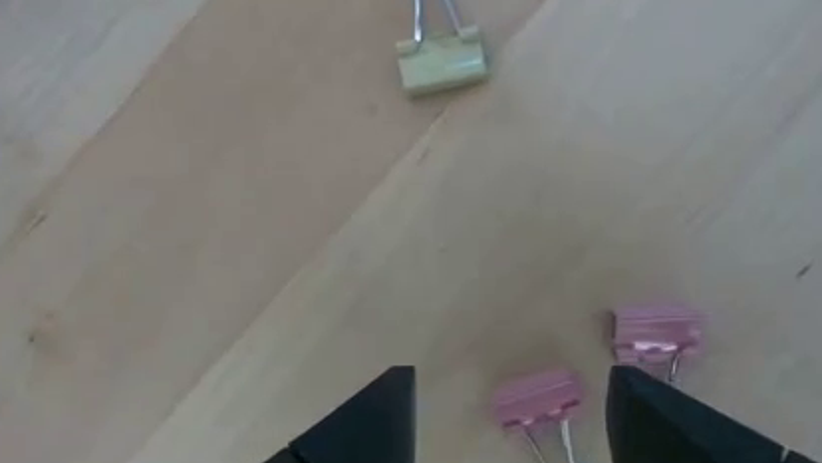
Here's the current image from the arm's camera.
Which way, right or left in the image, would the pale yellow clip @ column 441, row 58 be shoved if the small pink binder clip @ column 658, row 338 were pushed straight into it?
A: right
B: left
B
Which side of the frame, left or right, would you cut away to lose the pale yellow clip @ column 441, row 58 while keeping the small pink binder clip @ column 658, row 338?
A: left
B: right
A
